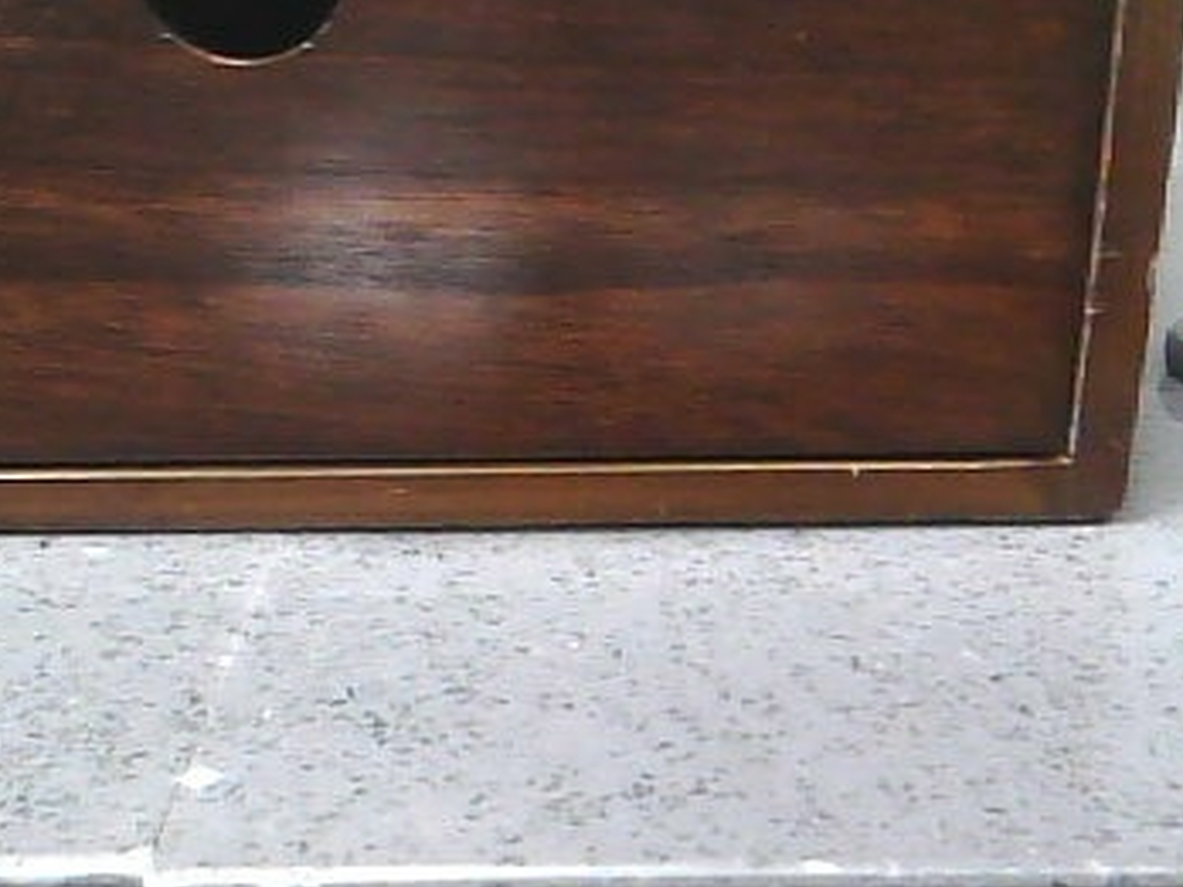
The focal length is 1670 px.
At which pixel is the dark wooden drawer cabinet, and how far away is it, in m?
(800, 147), 0.318 m
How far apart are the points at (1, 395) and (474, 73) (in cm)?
11.5
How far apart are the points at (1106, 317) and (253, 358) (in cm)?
16.9
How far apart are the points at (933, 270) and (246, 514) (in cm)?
14.7
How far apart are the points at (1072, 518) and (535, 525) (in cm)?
11.0
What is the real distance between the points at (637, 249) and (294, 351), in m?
0.07
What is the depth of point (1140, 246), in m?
0.32
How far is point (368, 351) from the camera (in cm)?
33.4
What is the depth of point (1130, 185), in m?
0.32
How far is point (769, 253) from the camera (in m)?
0.33
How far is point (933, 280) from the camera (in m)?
0.33
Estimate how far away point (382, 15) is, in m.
0.31
